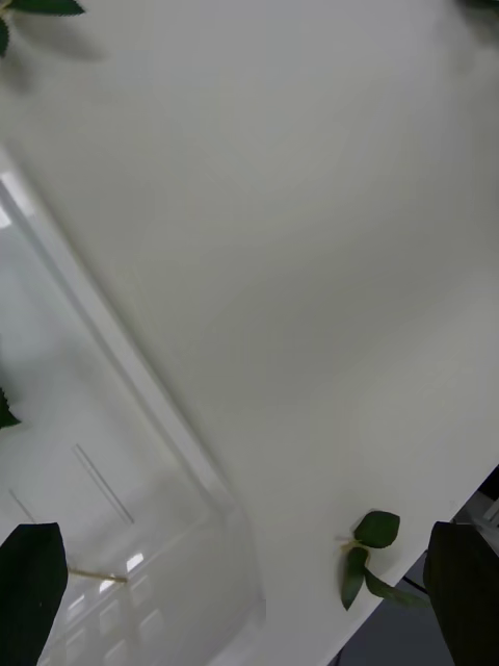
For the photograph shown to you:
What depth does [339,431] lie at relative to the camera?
1.274ft

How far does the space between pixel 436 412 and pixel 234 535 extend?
26.4 cm

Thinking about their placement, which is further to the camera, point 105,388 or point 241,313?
point 241,313

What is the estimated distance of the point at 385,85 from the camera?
42.7 cm

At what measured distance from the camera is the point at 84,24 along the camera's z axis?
32.0 cm

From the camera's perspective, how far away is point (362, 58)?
41.7cm

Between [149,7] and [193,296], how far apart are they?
0.806 ft

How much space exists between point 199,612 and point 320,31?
1.654 ft

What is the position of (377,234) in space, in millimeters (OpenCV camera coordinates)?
(133, -100, 414)

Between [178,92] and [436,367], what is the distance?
14.51 inches

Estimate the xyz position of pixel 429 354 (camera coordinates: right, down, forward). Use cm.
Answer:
(19.5, 2.3, 43.4)

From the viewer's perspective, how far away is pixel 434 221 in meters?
0.444

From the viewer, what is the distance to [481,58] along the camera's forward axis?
0.483 metres

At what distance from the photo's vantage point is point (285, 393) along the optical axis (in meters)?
0.369

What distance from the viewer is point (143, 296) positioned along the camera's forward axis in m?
0.327

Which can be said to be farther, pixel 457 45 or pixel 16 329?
pixel 457 45

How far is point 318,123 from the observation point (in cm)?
39.4

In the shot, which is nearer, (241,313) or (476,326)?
(241,313)

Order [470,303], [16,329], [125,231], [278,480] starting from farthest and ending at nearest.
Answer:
[470,303]
[278,480]
[125,231]
[16,329]

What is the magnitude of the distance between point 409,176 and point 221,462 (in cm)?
35.0

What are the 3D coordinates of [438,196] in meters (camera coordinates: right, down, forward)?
(0.211, -0.151, 0.447)

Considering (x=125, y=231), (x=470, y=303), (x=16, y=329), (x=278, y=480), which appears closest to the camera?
(x=16, y=329)

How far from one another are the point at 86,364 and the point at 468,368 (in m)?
0.397
